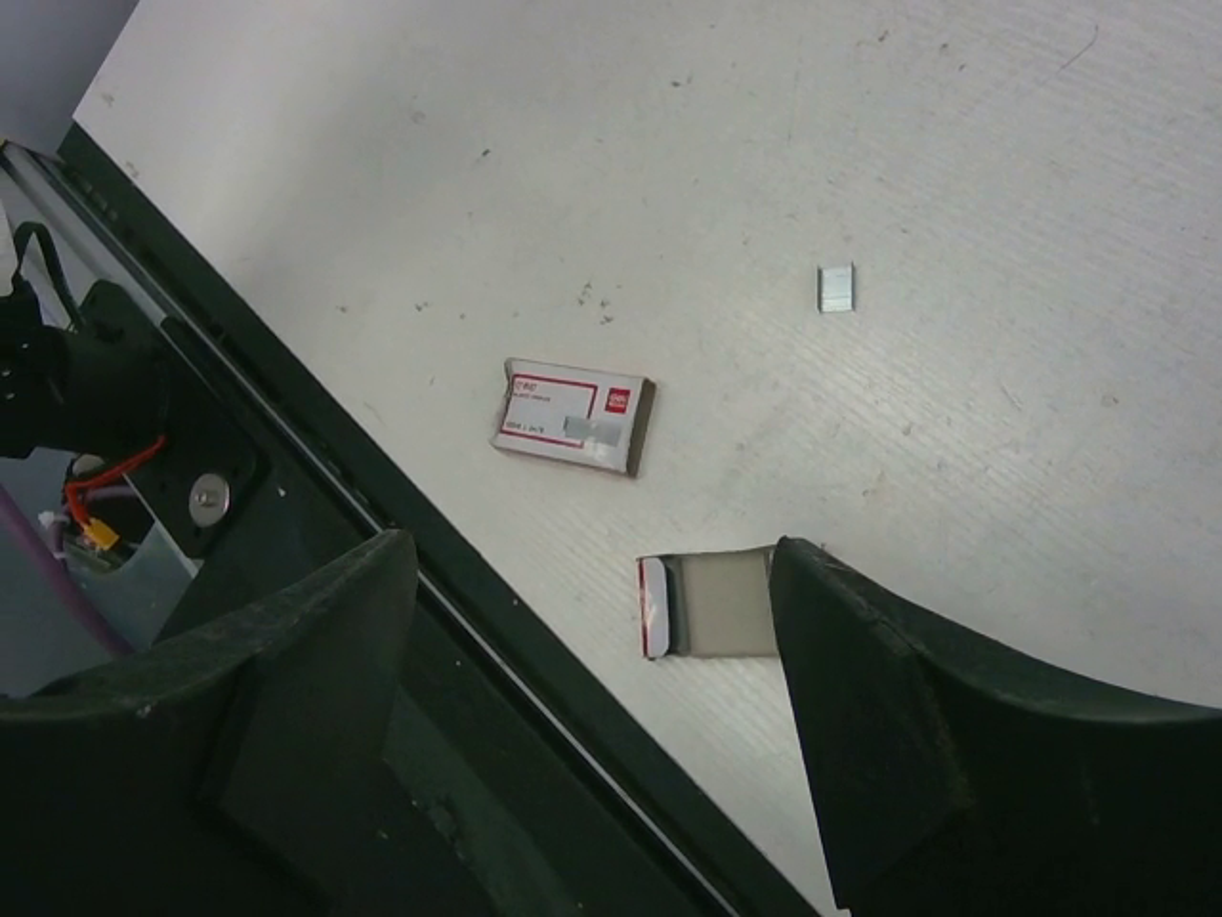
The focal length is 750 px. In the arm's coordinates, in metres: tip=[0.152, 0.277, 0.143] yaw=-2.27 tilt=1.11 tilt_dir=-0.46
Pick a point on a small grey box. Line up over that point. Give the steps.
Small grey box: at (711, 608)
Where the gripper would land: (763, 573)
Gap right in the picture ≈ -0.019 m
Gap up in the picture ≈ -0.013 m
Picture right, in the arm's axes = (cos(yaw), sin(yaw)) = (cos(-2.27), sin(-2.27)) = (-0.644, -0.765)
Picture up, in the arm's axes = (-sin(yaw), cos(yaw)) = (0.765, -0.644)
Move = gap right * picture right + gap up * picture up = -0.019 * (-0.644, -0.765) + (-0.013) * (0.765, -0.644) = (0.002, 0.023) m
Target = tip + move = (0.152, 0.277) + (0.002, 0.023) = (0.154, 0.300) m
Length of the move = sqrt(0.002^2 + 0.023^2) = 0.023 m
Lined up before moving (within 0.02 m)? 0.023 >= 0.02, so no
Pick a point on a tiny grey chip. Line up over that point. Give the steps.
Tiny grey chip: at (837, 289)
Where the gripper would land: (763, 573)
Gap right in the picture ≈ 0.032 m
Gap up in the picture ≈ 0.104 m
Picture right, in the arm's axes = (cos(yaw), sin(yaw)) = (cos(-2.27), sin(-2.27)) = (-0.644, -0.765)
Picture up, in the arm's axes = (-sin(yaw), cos(yaw)) = (0.765, -0.644)
Move = gap right * picture right + gap up * picture up = 0.032 * (-0.644, -0.765) + 0.104 * (0.765, -0.644) = (0.059, -0.091) m
Target = tip + move = (0.152, 0.277) + (0.059, -0.091) = (0.211, 0.186) m
Length of the move = sqrt(0.059^2 + (-0.091)^2) = 0.108 m
Lined up before moving (within 0.02 m)? 0.108 >= 0.02, so no
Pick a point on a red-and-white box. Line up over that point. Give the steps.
Red-and-white box: at (573, 421)
Where the gripper would land: (763, 573)
Gap right in the picture ≈ -0.072 m
Gap up in the picture ≈ 0.061 m
Picture right, in the arm's axes = (cos(yaw), sin(yaw)) = (cos(-2.27), sin(-2.27)) = (-0.644, -0.765)
Picture up, in the arm's axes = (-sin(yaw), cos(yaw)) = (0.765, -0.644)
Move = gap right * picture right + gap up * picture up = -0.072 * (-0.644, -0.765) + 0.061 * (0.765, -0.644) = (0.093, 0.016) m
Target = tip + move = (0.152, 0.277) + (0.093, 0.016) = (0.245, 0.293) m
Length of the move = sqrt(0.093^2 + 0.016^2) = 0.094 m
Lined up before moving (within 0.02 m)? 0.094 >= 0.02, so no
